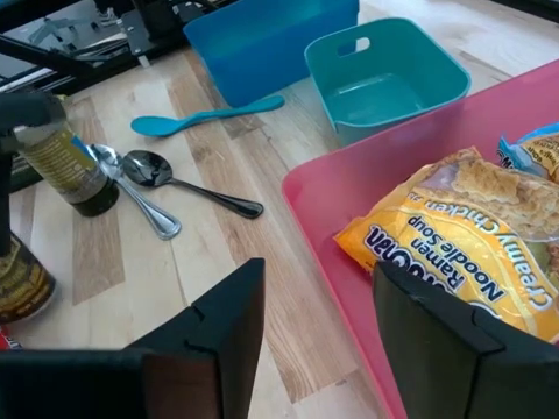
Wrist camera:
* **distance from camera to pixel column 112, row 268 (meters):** 0.323
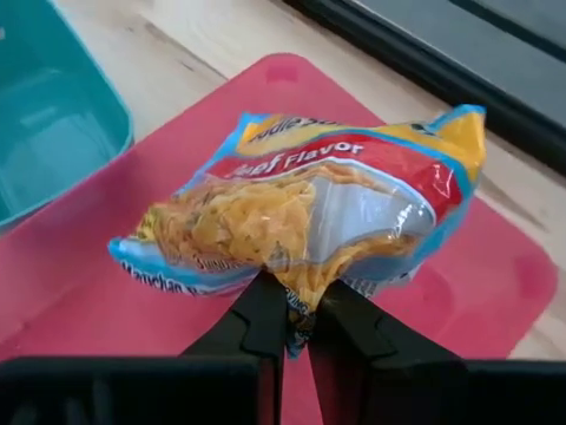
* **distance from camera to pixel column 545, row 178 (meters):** 0.282
